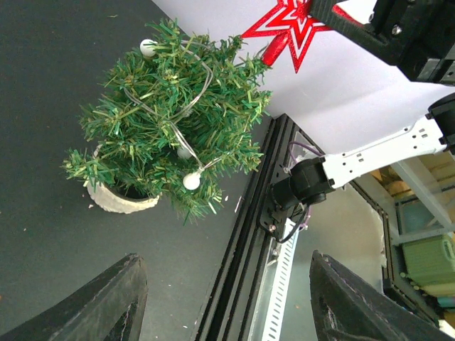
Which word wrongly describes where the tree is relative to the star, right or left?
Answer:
Right
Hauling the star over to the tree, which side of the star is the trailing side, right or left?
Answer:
Right
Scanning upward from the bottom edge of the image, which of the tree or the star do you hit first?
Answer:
The tree
